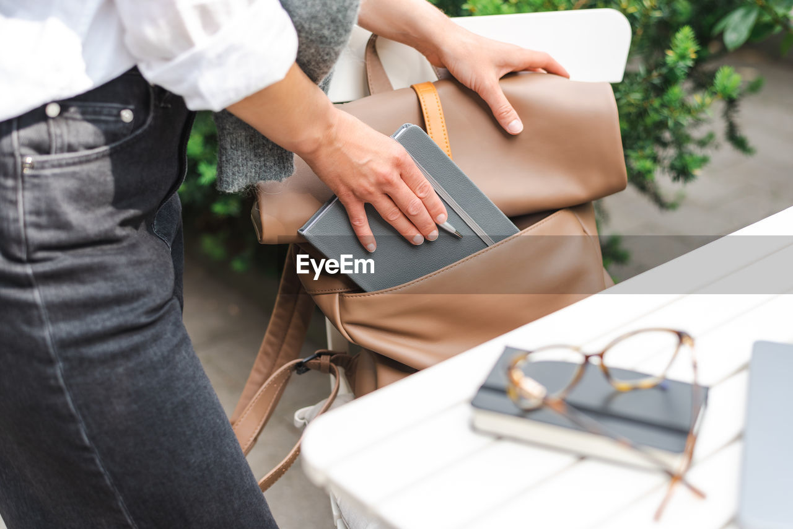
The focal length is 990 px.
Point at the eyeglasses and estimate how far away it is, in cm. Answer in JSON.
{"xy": [622, 381], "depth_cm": 73.2}
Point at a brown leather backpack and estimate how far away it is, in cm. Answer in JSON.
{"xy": [473, 283], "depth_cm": 98.8}
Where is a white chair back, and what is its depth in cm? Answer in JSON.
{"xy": [529, 30], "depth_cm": 114.5}
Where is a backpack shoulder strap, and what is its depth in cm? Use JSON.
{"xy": [280, 365], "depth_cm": 117.3}
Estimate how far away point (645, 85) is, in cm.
146.3
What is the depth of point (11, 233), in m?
0.75
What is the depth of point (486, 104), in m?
1.04
